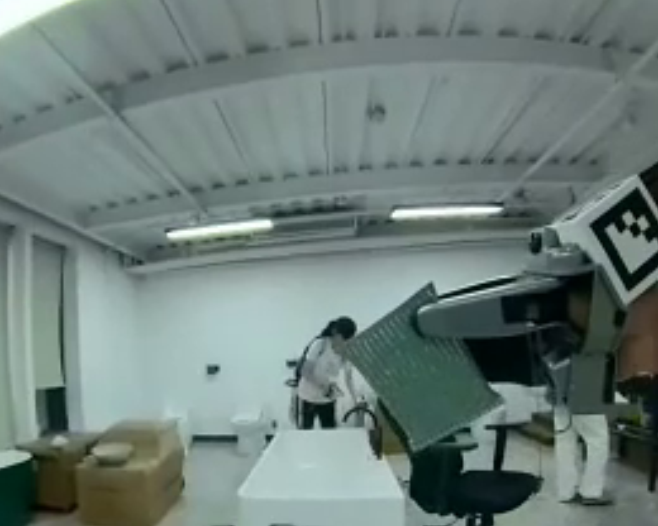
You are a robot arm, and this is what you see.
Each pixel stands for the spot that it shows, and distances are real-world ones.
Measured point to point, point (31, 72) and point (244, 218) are two hundred sixty-six centimetres apart.
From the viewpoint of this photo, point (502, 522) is two hundred seventeen centimetres away.
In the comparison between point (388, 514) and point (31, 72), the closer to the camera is point (388, 514).
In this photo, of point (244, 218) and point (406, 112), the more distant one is point (244, 218).
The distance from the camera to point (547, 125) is three hundred twenty-six centimetres.
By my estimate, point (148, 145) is two hundred sixty-three centimetres from the camera.
